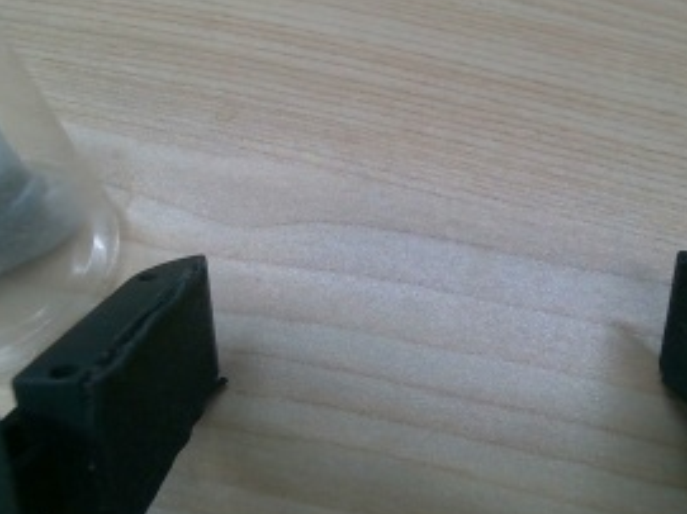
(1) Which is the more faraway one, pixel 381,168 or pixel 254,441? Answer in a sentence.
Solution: Pixel 381,168 is deeper.
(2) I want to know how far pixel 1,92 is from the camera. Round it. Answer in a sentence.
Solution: Its depth is about 14 cm.
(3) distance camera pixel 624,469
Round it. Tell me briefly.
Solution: 9 cm.
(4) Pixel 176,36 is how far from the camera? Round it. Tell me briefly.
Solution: Around 15 cm.
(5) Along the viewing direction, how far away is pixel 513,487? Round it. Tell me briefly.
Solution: Roughly 9 cm from the viewpoint.
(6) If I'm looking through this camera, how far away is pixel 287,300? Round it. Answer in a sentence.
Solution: I'd say 11 cm.
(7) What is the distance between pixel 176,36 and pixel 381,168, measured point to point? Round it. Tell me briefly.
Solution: ~7 cm
